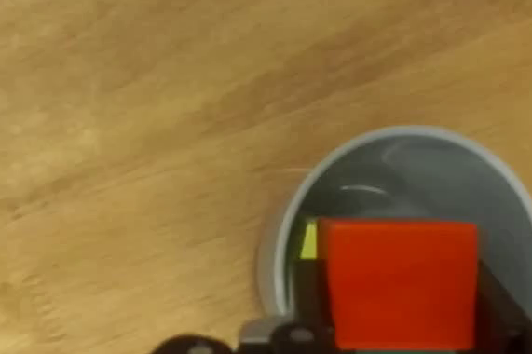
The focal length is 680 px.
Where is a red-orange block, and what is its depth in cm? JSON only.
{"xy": [405, 285], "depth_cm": 15.6}
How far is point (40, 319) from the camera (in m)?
0.23
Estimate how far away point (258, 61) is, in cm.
25.1
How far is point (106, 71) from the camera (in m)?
0.24
